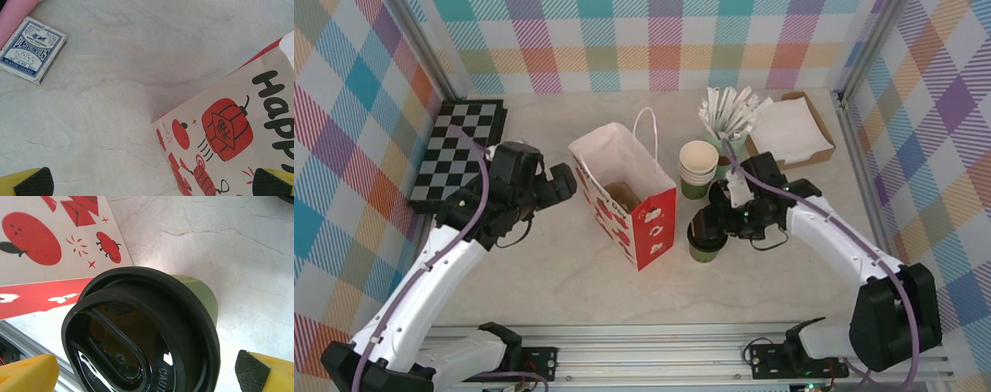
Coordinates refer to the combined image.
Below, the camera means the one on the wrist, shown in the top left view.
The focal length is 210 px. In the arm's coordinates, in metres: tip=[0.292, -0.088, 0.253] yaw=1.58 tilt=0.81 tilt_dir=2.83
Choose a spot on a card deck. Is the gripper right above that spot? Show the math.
Card deck: at (29, 49)
Spot straight below the gripper: (102, 170)
Gap right in the picture ≈ -0.119 m
Gap up in the picture ≈ 0.171 m
Picture right, in the arm's axes = (cos(yaw), sin(yaw)) = (cos(1.58), sin(1.58)) = (-0.009, 1.000)
Picture up, in the arm's axes = (-sin(yaw), cos(yaw)) = (-1.000, -0.009)
Move = gap right · picture right + gap up · picture up = -0.119 · (-0.009, 1.000) + 0.171 · (-1.000, -0.009) = (-0.170, -0.121) m
Target = tip + move = (0.292, -0.088) + (-0.170, -0.121) = (0.122, -0.209) m
Length of the move = √((-0.170)² + (-0.121)²) = 0.209 m
Lined up (within 0.02 m)? 0.209 ≥ 0.02, so no
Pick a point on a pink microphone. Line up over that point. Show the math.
Pink microphone: at (13, 7)
Spot straight below the gripper: (102, 170)
Gap right in the picture ≈ -0.146 m
Gap up in the picture ≈ 0.226 m
Picture right, in the arm's axes = (cos(yaw), sin(yaw)) = (cos(1.58), sin(1.58)) = (-0.009, 1.000)
Picture up, in the arm's axes = (-sin(yaw), cos(yaw)) = (-1.000, -0.009)
Move = gap right · picture right + gap up · picture up = -0.146 · (-0.009, 1.000) + 0.226 · (-1.000, -0.009) = (-0.225, -0.148) m
Target = tip + move = (0.292, -0.088) + (-0.225, -0.148) = (0.067, -0.236) m
Length of the move = √((-0.225)² + (-0.148)²) = 0.269 m
Already lined up (within 0.02 m)? 0.269 ≥ 0.02, so no
